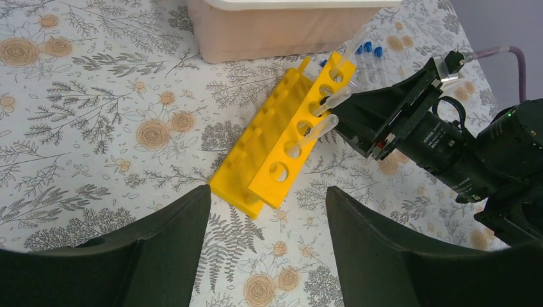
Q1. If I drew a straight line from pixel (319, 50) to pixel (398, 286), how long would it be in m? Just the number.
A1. 0.454

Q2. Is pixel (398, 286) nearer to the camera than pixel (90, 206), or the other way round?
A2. pixel (398, 286)

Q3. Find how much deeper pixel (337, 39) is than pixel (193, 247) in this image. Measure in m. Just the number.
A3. 0.324

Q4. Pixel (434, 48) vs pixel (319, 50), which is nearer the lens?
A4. pixel (319, 50)

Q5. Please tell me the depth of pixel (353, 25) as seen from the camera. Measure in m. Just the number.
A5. 0.407

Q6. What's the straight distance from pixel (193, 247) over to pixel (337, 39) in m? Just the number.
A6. 0.420

